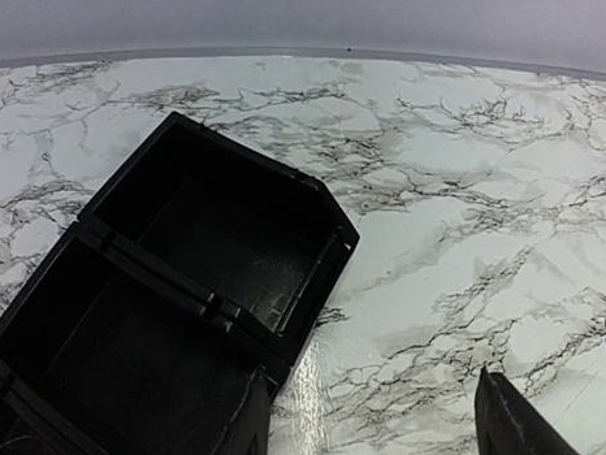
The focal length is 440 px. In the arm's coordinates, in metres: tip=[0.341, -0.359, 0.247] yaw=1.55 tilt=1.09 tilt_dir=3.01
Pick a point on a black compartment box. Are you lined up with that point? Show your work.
Black compartment box: at (251, 238)
Spot straight below the gripper: (306, 436)
Offset right in the image ≈ -0.054 m
Offset up in the image ≈ 0.161 m
Image right, in the arm's axes = (cos(yaw), sin(yaw)) = (cos(1.55), sin(1.55)) = (0.021, 1.000)
Image up, in the arm's axes = (-sin(yaw), cos(yaw)) = (-1.000, 0.021)
Move = offset right × image right + offset up × image up = -0.054 × (0.021, 1.000) + 0.161 × (-1.000, 0.021) = (-0.162, -0.051) m
New position = tip + move = (0.341, -0.359) + (-0.162, -0.051) = (0.179, -0.410) m
Length of the move = √((-0.162)² + (-0.051)²) = 0.170 m
Lined up (within 0.02 m)? 0.170 ≥ 0.02, so no
